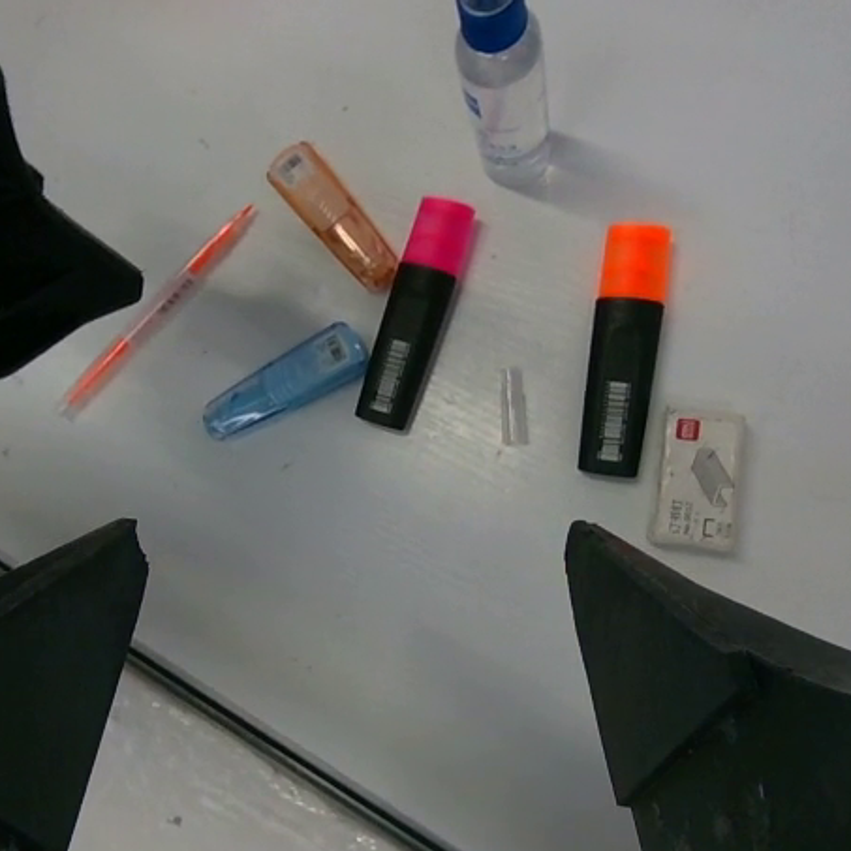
<question>Robot, is the white eraser under 6 in from your finger tips? Answer yes or no.</question>
<answer>no</answer>
<question>Is the short translucent orange pen positioned less than 5 in from the arm's fingertips? Answer yes or no.</question>
<answer>no</answer>
